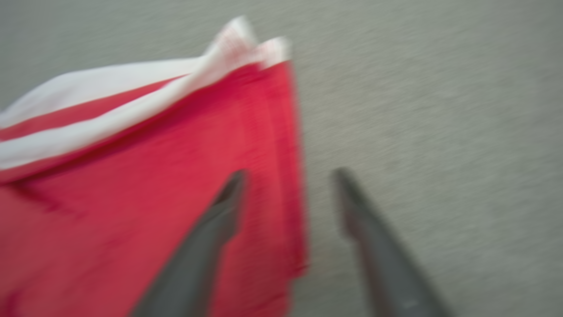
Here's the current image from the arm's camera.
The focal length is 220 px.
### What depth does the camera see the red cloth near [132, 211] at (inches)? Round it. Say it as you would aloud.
five inches

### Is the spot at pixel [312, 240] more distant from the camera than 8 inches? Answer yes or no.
no

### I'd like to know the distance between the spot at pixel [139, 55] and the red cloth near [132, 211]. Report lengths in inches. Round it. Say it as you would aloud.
five inches

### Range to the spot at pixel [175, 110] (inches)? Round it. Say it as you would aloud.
five inches

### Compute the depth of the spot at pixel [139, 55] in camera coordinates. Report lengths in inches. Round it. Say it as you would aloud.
six inches

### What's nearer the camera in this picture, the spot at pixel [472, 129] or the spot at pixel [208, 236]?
the spot at pixel [208, 236]

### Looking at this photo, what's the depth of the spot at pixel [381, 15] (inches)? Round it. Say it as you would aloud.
six inches

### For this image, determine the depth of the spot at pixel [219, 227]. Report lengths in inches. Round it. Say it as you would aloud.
three inches

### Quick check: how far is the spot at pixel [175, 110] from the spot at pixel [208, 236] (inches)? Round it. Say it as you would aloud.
four inches

